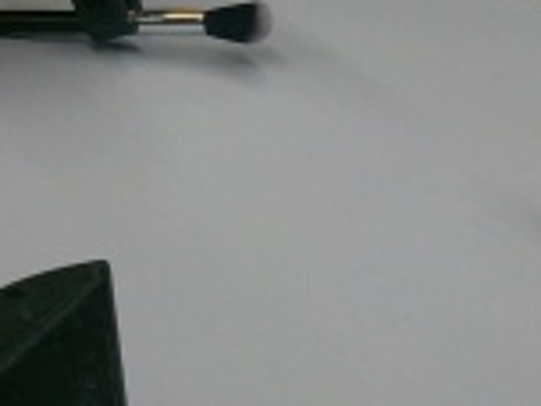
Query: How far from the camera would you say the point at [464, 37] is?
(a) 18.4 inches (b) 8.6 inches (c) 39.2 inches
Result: a
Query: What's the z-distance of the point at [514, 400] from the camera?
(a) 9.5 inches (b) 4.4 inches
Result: a
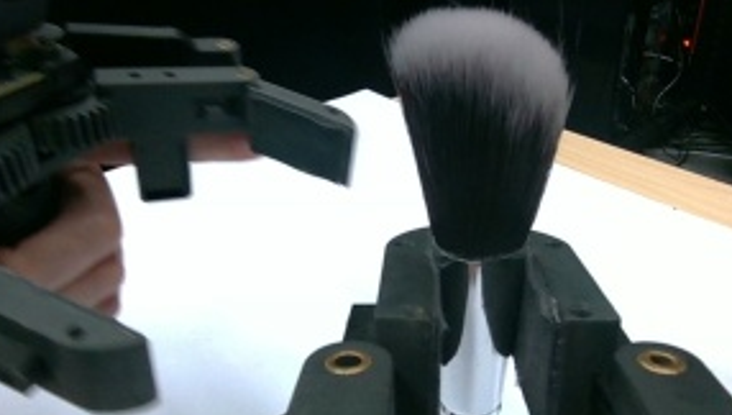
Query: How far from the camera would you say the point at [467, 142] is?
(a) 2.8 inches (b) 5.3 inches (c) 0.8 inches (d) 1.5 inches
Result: a
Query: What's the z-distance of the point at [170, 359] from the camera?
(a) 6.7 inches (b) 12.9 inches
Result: b
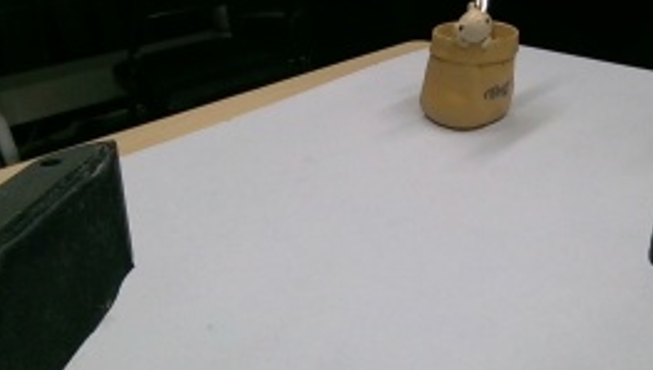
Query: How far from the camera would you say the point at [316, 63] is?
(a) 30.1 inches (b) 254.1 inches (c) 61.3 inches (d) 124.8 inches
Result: c
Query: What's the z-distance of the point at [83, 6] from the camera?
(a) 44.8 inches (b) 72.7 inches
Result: b
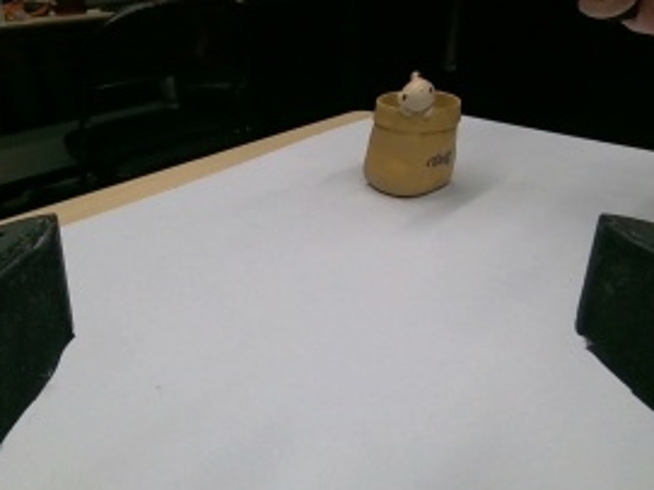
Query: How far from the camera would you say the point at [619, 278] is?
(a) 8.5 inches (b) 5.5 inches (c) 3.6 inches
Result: c
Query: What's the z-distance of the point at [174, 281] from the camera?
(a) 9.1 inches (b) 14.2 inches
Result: b
